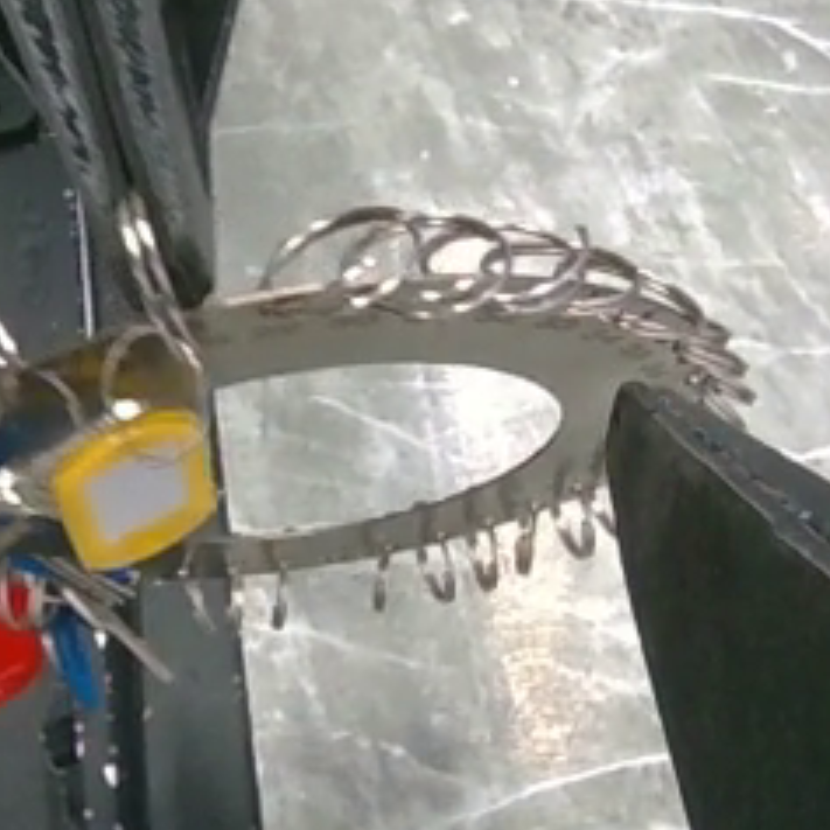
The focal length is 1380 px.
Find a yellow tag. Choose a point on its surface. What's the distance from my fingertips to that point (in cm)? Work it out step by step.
Where the fingertips would meet: at (207, 417), depth ≈ 14.9 cm
Yellow tag: at (134, 481), depth ≈ 17.4 cm
Ahead = object depth − fingertip depth = 17.4 − 14.9 = 2.5 cm
Right of the fingertips ≈ -1.0 cm
Down from the fingertips ≈ 1.1 cm
Distance = √(ahead² + right² + down²) = √(2.5² + (-1.0)² + 1.1²) = 2.9 cm
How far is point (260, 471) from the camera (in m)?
0.423
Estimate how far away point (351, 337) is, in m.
0.186
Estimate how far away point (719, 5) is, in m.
0.504
